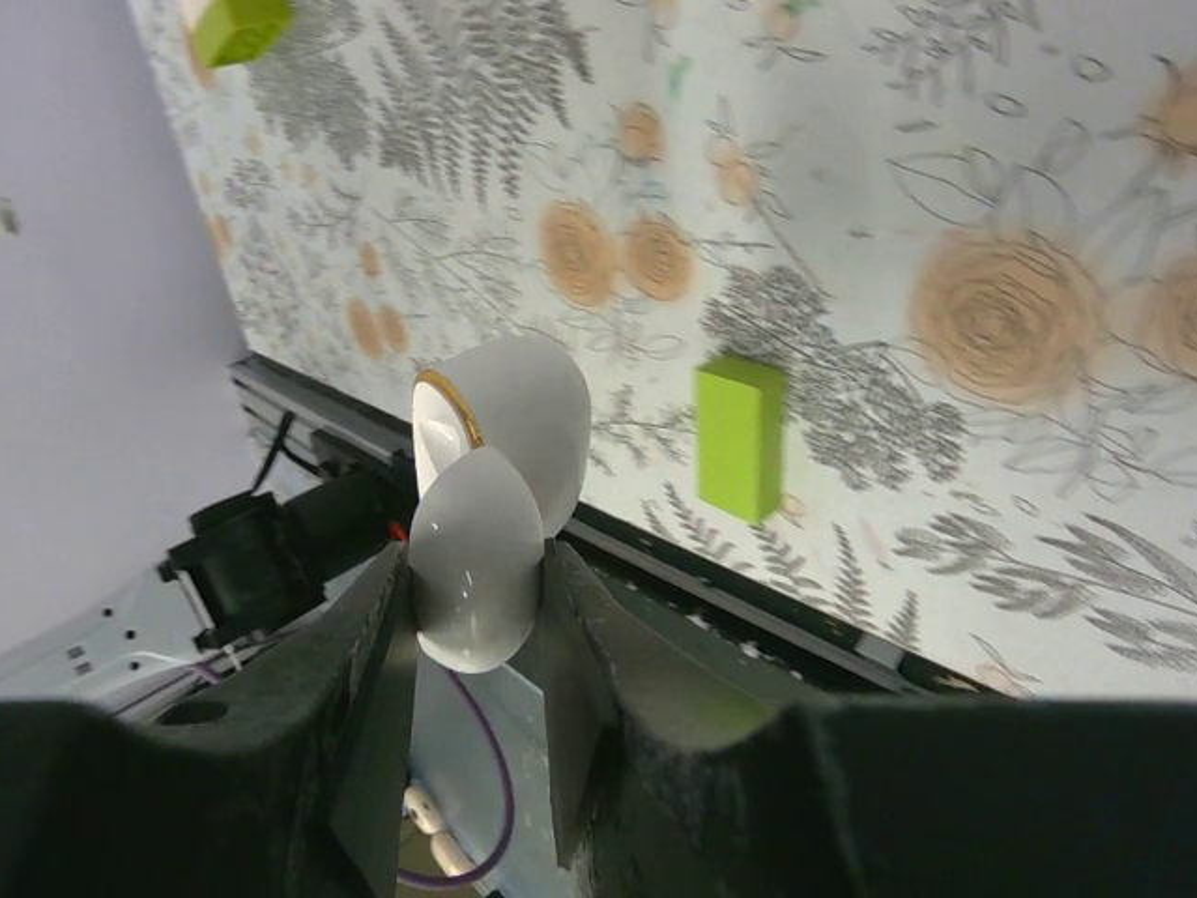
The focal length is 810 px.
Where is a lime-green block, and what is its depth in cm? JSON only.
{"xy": [735, 382], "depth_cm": 24.2}
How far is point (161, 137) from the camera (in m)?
0.713
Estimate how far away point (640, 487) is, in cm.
32.5
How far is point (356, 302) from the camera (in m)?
0.476
